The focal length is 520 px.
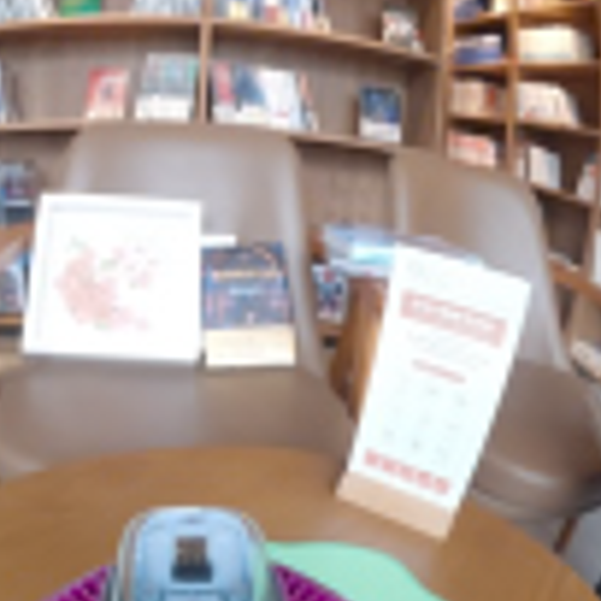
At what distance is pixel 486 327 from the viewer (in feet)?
1.16

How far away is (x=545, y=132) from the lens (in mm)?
2856

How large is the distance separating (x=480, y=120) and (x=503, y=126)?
0.713 ft

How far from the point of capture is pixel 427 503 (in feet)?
1.32

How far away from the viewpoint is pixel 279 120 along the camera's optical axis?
1.78 meters

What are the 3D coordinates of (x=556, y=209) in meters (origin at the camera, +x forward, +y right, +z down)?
(2.847, 1.594, -0.600)

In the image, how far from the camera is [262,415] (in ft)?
2.34

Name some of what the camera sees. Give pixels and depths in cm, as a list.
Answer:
- poster (114, 279): 83.8 cm
- book (250, 297): 89.3 cm
- white standing sign (433, 385): 38.4 cm

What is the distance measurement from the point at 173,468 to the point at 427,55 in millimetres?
1884

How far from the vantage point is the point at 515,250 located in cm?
113.8

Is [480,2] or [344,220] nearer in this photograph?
[344,220]

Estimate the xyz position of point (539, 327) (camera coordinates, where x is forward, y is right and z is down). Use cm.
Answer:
(114.9, 58.1, 4.3)

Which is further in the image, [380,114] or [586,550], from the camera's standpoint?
[380,114]

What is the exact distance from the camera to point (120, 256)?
851 mm

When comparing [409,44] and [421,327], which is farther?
[409,44]

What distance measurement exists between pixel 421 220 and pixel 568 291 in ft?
6.71

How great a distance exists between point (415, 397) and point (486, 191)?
88.5cm

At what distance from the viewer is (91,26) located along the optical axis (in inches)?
60.44
